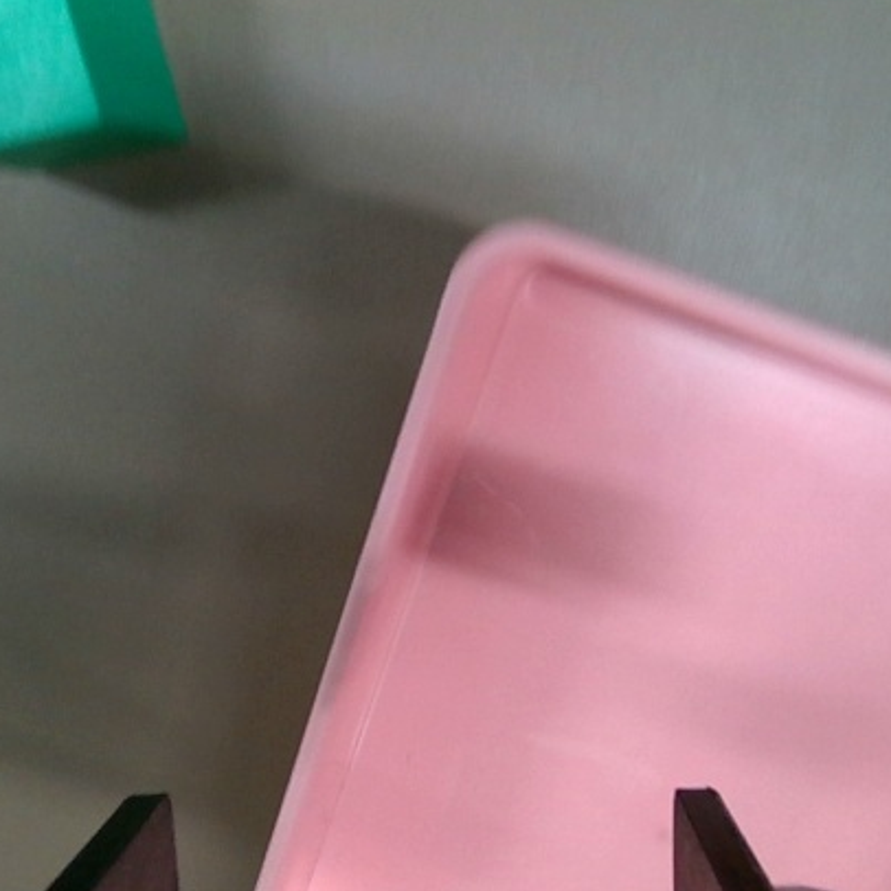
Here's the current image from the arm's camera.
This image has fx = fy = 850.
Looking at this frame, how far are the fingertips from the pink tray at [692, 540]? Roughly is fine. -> Roughly 133 millimeters.
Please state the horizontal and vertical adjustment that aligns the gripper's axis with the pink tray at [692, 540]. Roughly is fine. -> Right 77 millimeters; up 34 millimeters.
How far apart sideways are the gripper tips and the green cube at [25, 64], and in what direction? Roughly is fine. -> Left 93 millimeters.
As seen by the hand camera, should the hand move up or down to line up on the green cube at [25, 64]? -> Up.
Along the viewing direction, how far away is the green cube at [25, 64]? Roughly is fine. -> Roughly 193 millimeters.
